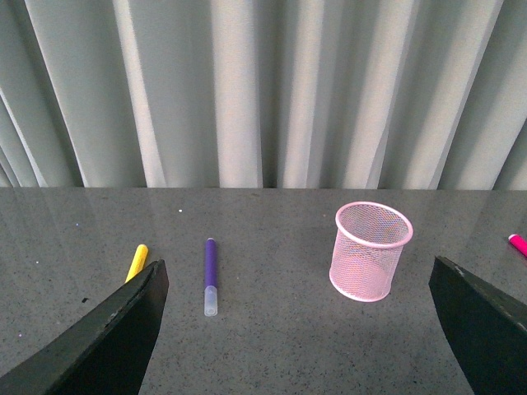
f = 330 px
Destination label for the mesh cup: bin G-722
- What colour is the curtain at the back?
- Light grey or white
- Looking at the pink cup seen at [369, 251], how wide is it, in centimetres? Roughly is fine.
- Approximately 8 cm
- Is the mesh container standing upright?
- Yes, it is upright.
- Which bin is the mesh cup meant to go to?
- The mesh cup is meant to go to bin G-722.
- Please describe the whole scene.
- A dark, speckled tabletop holds a pink mesh cup and some pen-like items in yellow, purple and pink. Pale curtains hang behind the table, and two dark gripper fingers reach in from the lower left and right.
